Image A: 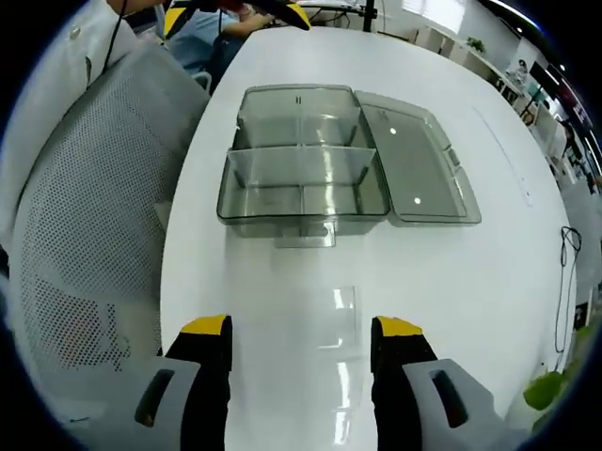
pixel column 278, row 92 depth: 18 cm
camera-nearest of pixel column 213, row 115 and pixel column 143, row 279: pixel column 143, row 279
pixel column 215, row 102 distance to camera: 24 cm
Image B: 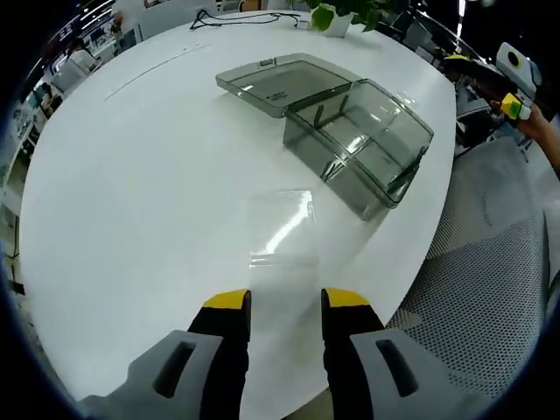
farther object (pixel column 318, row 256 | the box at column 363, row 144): the box at column 363, row 144
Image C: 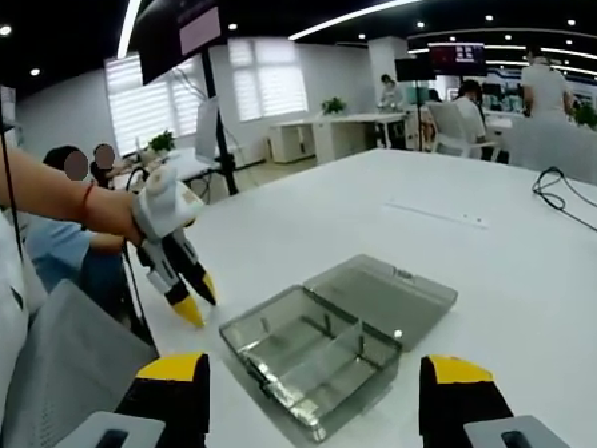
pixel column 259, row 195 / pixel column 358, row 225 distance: 40 cm
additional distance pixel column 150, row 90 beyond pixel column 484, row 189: 352 cm
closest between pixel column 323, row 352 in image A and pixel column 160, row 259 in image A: pixel column 323, row 352 in image A
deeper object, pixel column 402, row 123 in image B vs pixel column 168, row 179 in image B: pixel column 402, row 123 in image B
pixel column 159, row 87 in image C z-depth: 425 cm
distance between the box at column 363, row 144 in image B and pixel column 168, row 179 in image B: 21 cm
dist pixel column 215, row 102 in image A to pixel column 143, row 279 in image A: 26 cm
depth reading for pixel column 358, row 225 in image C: 58 cm
